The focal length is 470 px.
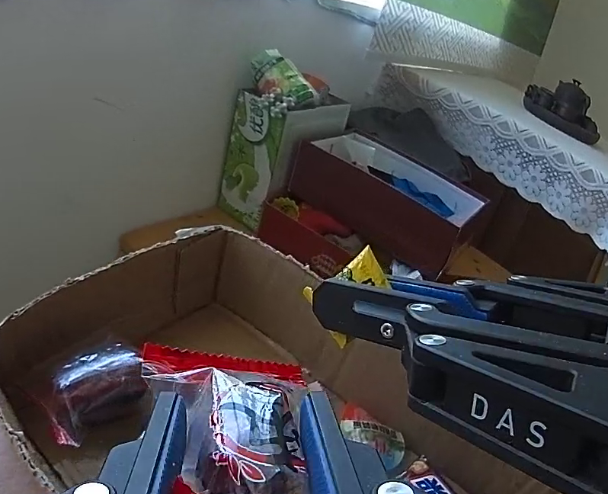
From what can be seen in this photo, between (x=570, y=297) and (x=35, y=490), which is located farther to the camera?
(x=35, y=490)

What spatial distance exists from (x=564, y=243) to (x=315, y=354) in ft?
3.954

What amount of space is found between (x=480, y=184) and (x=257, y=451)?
1089mm

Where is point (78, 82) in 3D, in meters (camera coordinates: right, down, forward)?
(-0.298, -0.231, 0.558)

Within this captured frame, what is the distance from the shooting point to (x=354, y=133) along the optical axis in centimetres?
91.6

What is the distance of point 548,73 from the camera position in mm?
1871

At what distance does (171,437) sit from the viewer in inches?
3.73

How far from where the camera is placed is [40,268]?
661 millimetres

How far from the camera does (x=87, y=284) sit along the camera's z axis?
218mm

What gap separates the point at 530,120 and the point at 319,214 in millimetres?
621

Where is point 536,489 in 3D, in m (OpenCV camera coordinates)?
(0.128, 0.123, 0.203)

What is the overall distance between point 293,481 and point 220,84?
2.449ft

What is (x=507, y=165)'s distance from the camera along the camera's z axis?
962 millimetres

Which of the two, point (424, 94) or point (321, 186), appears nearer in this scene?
point (321, 186)

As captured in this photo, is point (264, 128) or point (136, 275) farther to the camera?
point (264, 128)

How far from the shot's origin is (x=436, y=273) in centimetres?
71.3

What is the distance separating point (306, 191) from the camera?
0.822 metres
